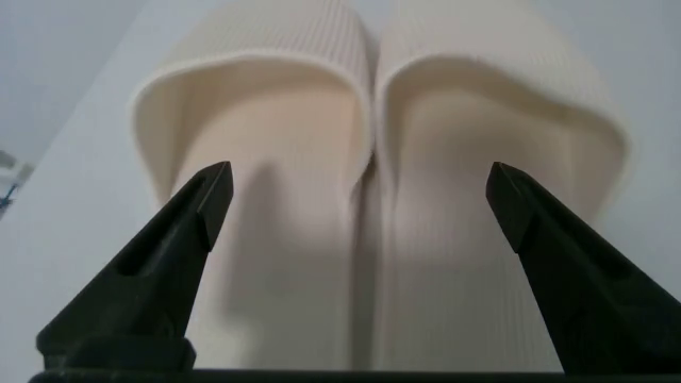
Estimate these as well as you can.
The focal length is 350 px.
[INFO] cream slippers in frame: Yes.
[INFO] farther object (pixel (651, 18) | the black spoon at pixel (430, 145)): No black spoon visible.
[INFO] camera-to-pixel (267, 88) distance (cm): 18
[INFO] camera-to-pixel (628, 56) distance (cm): 20
